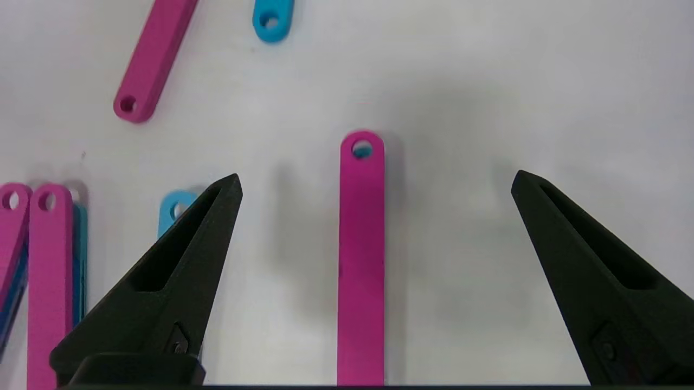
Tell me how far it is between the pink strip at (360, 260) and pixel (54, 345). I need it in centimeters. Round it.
15 cm.
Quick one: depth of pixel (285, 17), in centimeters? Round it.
17 cm.
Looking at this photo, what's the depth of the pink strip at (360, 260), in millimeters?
149 mm.
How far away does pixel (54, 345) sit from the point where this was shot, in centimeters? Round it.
16 cm.
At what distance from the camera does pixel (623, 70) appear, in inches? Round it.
6 in.
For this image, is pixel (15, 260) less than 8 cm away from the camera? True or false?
False.
